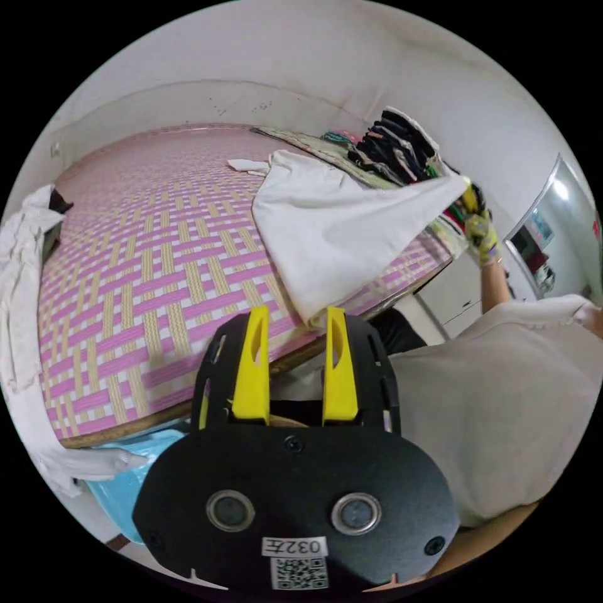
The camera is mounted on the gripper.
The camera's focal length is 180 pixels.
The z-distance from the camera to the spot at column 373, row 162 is 74.9 cm.
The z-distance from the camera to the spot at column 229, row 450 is 4.3 cm.
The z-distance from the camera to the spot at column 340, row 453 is 4.3 cm.
